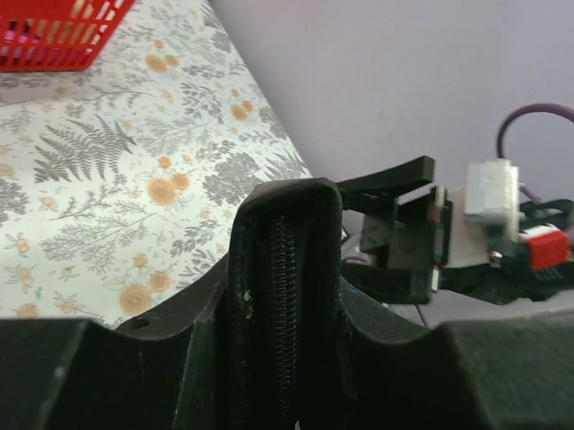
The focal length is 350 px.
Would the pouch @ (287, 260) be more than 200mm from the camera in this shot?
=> No.
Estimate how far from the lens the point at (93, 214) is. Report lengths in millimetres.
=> Roughly 462mm.
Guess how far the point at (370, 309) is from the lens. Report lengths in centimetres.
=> It's 8.5cm away.
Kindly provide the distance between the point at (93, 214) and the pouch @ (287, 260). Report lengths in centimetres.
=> Just about 44.4cm.
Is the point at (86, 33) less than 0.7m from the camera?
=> Yes.
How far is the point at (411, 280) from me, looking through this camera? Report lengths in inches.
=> That's 9.3in.
